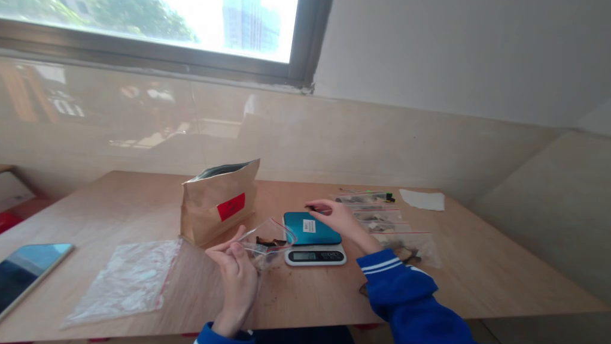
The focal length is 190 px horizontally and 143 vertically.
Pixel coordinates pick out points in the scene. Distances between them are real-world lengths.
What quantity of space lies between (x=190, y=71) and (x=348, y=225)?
0.589 m

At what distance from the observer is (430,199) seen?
27.78 inches

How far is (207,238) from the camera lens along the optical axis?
39.5 cm

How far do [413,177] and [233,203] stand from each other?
687 millimetres

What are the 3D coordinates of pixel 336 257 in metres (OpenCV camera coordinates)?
(0.067, 0.246, 0.396)

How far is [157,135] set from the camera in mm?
2198

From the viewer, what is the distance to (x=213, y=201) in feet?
1.098

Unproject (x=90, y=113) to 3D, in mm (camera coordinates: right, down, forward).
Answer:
(-1527, -552, 1334)

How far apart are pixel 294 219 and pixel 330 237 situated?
104 millimetres

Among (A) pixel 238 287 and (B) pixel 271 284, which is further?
(B) pixel 271 284

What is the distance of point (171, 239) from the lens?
1.286 ft

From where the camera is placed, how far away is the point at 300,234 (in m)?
0.432

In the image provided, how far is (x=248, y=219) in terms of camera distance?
1.587 ft

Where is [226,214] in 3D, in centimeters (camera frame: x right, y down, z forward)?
(-16.5, 12.0, 38.1)

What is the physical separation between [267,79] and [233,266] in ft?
1.826

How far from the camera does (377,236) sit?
44.9 cm

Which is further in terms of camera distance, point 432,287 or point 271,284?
point 271,284

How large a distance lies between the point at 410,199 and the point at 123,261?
2.659 feet

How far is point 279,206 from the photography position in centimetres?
56.7

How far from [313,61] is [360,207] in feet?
1.719
